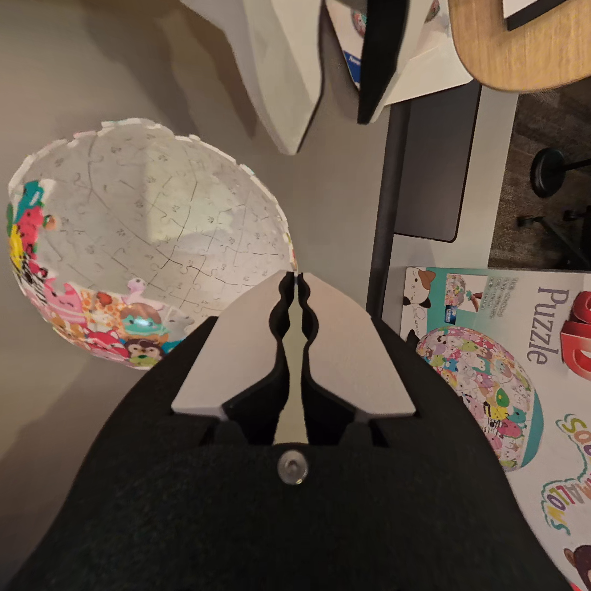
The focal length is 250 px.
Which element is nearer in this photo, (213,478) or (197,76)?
(213,478)

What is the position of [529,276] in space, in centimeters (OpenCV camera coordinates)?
(16.5, -1.3, 17.5)

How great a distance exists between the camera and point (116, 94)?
0.18 m

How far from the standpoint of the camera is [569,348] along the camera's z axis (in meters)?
0.15

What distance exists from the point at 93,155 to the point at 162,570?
13.2 centimetres

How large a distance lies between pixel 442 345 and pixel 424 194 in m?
0.17

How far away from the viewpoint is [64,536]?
4.3 cm

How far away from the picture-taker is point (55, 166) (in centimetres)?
9.0

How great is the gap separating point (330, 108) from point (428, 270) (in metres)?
0.18

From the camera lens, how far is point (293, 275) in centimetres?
12.2

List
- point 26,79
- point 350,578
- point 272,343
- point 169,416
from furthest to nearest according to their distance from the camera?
point 26,79, point 272,343, point 169,416, point 350,578

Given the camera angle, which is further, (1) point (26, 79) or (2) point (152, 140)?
(1) point (26, 79)

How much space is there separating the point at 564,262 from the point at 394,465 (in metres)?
2.17

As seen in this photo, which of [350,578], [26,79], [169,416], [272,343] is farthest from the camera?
[26,79]

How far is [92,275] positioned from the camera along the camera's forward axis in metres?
0.09

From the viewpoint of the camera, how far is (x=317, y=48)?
6.6cm

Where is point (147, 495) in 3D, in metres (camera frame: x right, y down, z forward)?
(-0.027, 0.036, 0.045)

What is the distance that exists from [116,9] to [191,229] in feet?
0.56

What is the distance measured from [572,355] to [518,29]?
18.4 centimetres

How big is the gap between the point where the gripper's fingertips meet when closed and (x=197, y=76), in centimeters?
18.6

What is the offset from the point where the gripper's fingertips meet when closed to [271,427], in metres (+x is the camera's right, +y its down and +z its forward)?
(-0.024, 0.144, 0.108)

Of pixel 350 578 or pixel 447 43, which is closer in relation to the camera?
pixel 350 578

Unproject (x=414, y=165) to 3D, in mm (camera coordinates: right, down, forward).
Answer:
(129, -142, 270)

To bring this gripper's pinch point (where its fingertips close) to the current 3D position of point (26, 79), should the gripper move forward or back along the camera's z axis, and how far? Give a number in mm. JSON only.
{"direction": "forward", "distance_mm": 21}

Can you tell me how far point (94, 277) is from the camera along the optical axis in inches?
3.52

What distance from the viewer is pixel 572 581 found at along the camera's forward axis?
15.4cm

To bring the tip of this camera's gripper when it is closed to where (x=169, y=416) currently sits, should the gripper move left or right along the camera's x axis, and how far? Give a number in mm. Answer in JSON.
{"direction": "left", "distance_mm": 31}
